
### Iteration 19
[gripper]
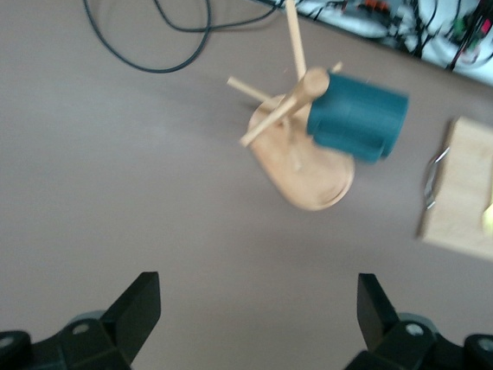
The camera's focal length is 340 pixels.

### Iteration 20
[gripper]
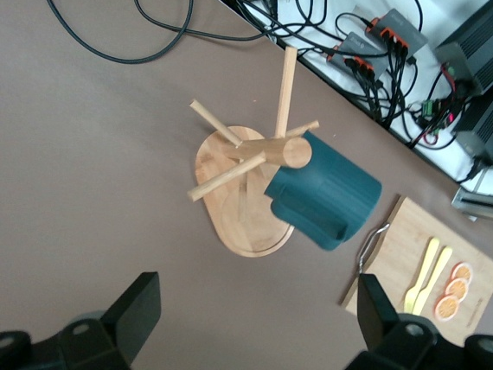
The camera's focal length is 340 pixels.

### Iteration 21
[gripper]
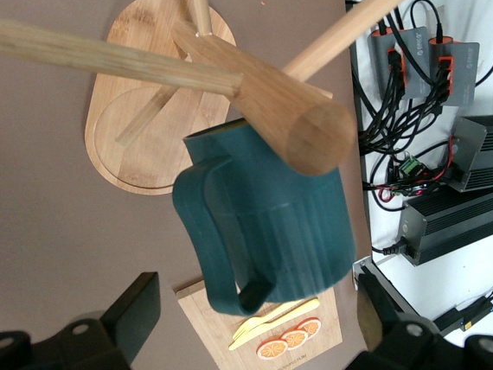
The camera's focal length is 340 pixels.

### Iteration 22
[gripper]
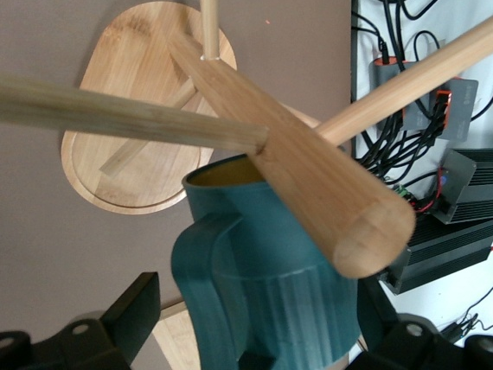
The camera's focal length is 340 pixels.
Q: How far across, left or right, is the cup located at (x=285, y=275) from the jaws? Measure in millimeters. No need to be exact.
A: right: 13mm
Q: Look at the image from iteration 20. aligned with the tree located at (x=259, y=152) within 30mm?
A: no
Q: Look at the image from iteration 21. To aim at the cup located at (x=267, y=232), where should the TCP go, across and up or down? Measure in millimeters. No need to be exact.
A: right: 5mm, then up: 30mm
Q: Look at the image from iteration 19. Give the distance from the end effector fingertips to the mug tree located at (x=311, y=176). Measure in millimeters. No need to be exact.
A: around 440mm
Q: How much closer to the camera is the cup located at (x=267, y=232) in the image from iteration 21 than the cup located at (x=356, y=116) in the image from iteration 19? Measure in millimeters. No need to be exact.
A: 191mm
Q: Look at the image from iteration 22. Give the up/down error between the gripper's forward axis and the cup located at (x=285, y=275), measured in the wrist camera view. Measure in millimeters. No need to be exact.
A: up: 19mm
